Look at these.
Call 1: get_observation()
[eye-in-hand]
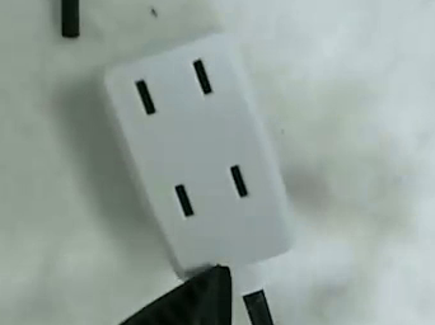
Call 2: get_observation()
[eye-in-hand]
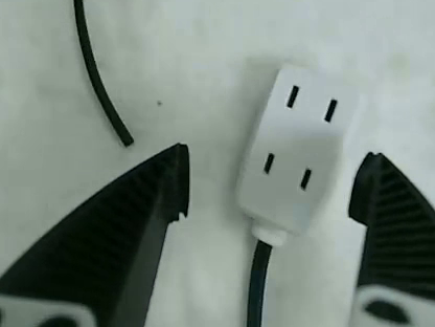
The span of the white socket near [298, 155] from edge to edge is 2.6 cm.
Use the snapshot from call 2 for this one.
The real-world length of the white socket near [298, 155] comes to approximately 5.8 cm.
